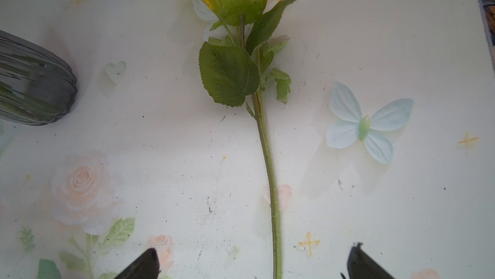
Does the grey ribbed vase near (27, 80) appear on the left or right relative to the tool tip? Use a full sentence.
Relative to the end effector, the grey ribbed vase near (27, 80) falls on the left.

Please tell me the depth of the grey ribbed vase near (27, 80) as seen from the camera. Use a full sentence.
The grey ribbed vase near (27, 80) has a depth from the camera of 9.4 in.

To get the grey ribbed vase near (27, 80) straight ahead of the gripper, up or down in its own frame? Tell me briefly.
Go up.

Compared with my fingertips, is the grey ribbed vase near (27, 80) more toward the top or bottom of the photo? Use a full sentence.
The grey ribbed vase near (27, 80) is closer to the top edge than the fingertips.

